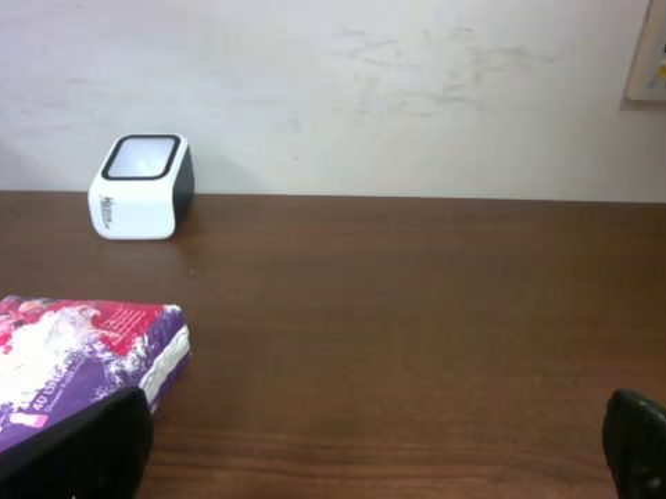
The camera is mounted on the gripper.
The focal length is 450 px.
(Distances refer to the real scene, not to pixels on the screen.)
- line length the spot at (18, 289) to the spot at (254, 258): 22.0 cm
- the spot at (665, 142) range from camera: 56.5 cm
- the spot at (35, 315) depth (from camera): 31.3 cm
